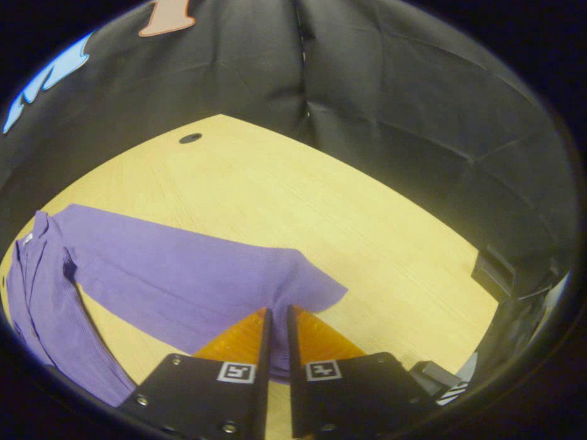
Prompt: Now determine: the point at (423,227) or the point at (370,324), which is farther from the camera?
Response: The point at (423,227) is the farther one.

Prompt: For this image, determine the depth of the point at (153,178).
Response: Roughly 9.3 inches from the viewpoint.

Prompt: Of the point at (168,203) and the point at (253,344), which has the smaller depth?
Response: The point at (253,344) is closer.

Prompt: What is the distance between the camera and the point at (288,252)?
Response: I'd say 6.4 inches.

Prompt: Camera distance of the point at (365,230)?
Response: 7.1 inches from the camera.

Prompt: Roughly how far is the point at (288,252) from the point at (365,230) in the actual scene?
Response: About 3.0 inches apart.

